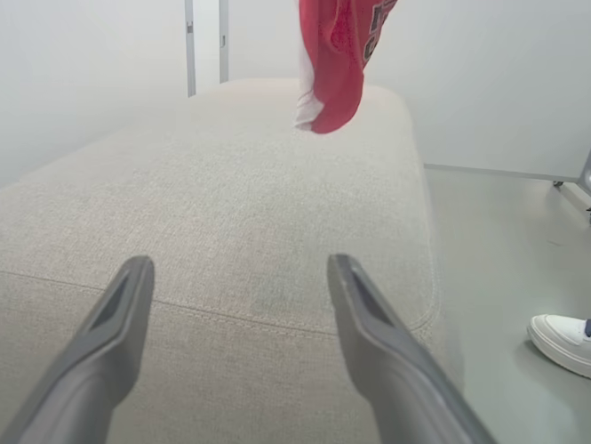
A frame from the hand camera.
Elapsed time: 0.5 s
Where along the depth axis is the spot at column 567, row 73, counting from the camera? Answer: 119.1 cm
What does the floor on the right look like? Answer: The floor is smooth, plain and greyish.
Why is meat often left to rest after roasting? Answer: Resting lets the juices settle so that less runs out when the meat is cut.
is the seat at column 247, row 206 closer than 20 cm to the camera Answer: no
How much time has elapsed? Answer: 0.5 s
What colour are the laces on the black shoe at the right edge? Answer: The shoe is white, not black.
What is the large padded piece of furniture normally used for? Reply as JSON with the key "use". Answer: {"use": "sitting or lounging on"}
